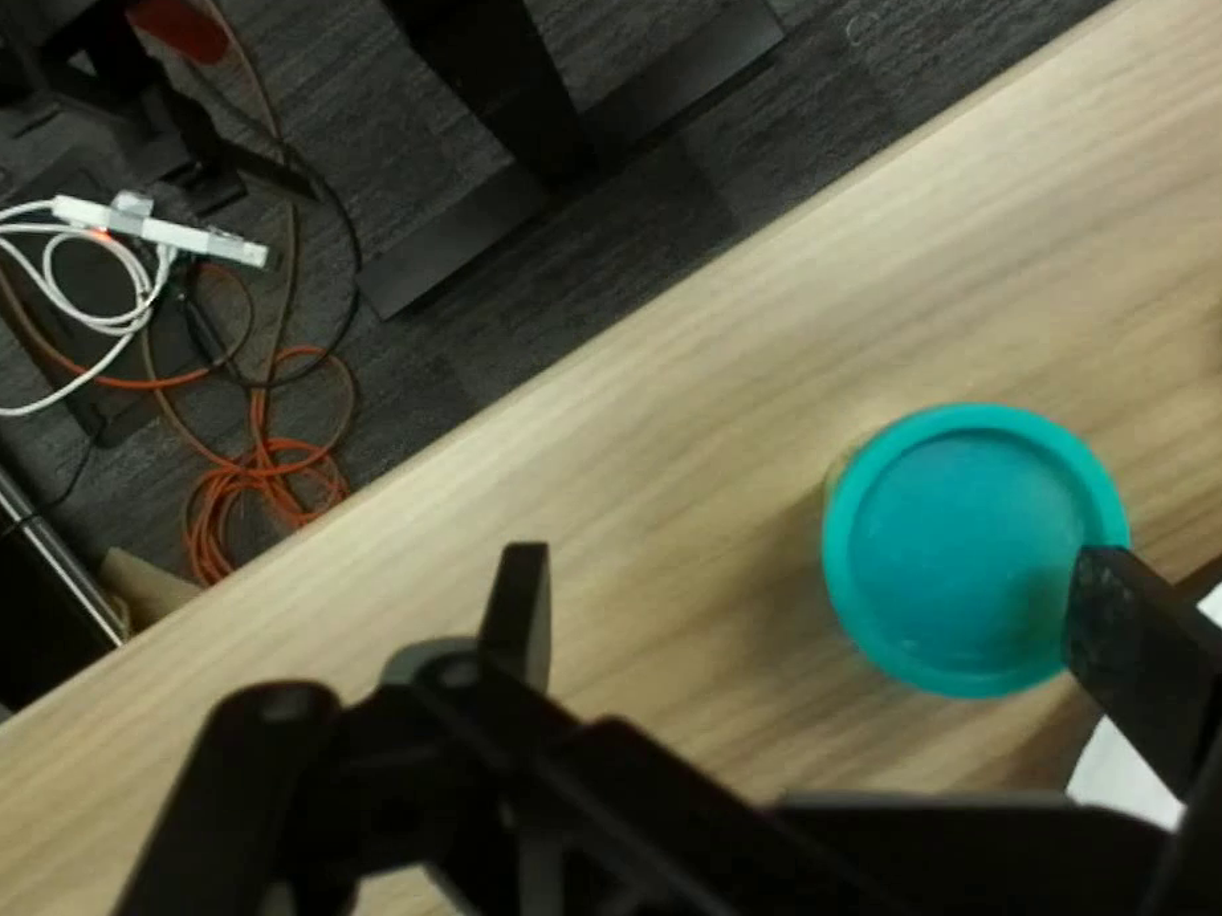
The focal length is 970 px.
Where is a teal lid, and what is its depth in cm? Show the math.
Pixel: (976, 496)
Edges: (894, 674), (1035, 415)
Size in the image = sqrt((1035 - 894)^2 + (674 - 415)^2) = 295 px
Real size: about 5.1 cm
Depth = focal length * real size / size in the image = 970 * 5.1 / 295 = 16.8 cm
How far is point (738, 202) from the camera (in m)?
1.292
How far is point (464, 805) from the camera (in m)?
0.115
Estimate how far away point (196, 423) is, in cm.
137.5
